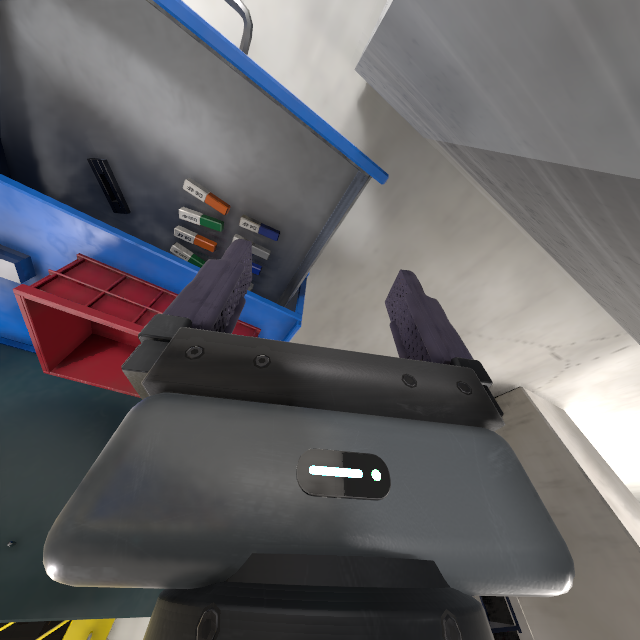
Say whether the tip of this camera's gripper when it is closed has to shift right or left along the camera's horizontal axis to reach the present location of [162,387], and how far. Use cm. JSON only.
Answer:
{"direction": "left", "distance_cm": 3.9}

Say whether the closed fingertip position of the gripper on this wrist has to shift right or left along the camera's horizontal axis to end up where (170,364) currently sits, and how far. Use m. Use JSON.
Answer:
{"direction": "left", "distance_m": 0.040}

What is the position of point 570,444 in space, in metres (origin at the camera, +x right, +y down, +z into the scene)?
(2.013, 1.000, 1.801)

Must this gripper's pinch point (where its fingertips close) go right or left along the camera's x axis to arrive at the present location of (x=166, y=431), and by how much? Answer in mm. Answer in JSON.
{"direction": "left", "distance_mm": 33}

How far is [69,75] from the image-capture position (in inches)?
14.61

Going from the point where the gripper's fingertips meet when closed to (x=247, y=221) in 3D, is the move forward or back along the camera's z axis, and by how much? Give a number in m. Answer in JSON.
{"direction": "forward", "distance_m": 0.351}

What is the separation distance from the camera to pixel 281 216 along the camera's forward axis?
512 millimetres

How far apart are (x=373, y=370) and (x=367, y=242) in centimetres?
126.4

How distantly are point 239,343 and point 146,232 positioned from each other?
660mm

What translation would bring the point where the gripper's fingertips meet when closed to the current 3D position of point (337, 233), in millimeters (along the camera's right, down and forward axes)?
(91, -432, 1047)

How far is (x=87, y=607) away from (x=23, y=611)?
87 millimetres

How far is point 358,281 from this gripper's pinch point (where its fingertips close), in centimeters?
128.2

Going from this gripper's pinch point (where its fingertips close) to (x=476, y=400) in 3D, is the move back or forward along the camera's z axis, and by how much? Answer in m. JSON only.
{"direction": "back", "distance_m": 0.085}

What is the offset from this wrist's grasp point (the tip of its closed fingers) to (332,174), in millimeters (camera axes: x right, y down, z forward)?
(23, -265, 305)

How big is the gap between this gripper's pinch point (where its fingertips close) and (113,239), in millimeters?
457

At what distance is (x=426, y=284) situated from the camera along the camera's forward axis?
1396mm

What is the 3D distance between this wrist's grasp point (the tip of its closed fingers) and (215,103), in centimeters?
45.9

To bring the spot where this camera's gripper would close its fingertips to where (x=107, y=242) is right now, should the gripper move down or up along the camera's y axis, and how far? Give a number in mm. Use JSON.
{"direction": "up", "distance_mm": 108}

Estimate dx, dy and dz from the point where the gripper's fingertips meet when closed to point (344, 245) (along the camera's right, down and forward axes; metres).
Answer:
(0.133, -0.382, 1.090)

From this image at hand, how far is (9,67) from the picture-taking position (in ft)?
1.203
